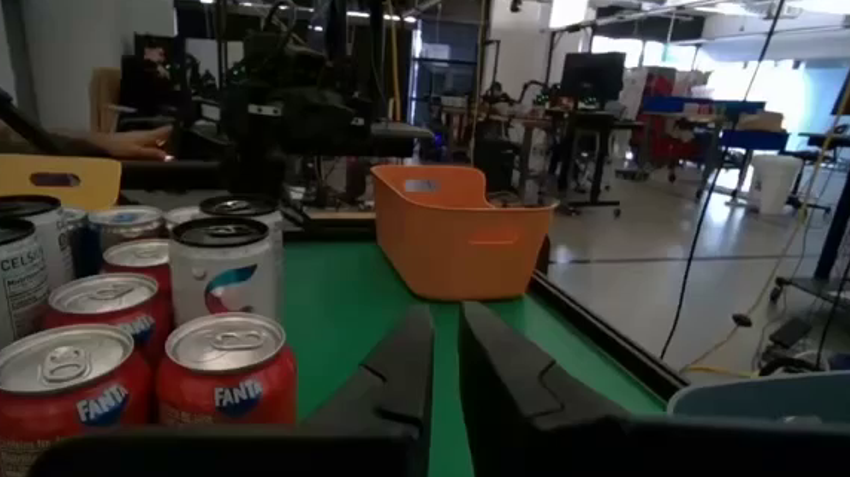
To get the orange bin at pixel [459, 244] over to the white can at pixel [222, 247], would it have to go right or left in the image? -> left
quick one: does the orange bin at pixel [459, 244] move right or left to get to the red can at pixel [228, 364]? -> left
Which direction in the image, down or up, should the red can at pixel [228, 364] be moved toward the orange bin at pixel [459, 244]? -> up
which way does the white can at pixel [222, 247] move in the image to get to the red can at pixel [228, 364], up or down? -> down
